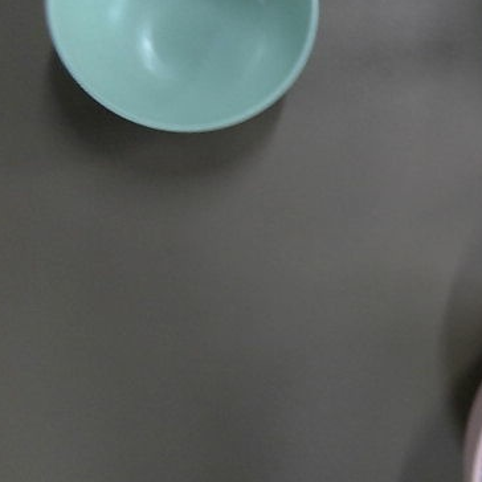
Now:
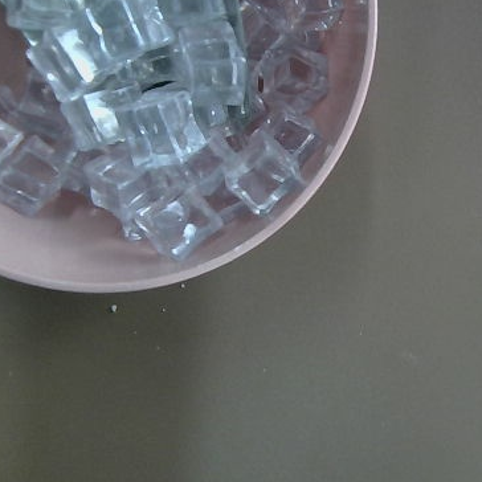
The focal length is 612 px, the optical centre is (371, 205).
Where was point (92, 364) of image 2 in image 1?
out of view
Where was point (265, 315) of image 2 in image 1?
out of view
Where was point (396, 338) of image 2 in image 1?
out of view
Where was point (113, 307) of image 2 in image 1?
out of view
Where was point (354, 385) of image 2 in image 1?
out of view
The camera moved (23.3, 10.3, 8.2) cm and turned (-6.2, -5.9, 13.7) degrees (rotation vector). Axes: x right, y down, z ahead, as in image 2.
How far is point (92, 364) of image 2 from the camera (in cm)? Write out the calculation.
In image 1: out of view, so can't triangulate
Depth: about 32.1 cm
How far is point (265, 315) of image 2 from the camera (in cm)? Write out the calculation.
In image 1: out of view, so can't triangulate
Depth: about 32.3 cm
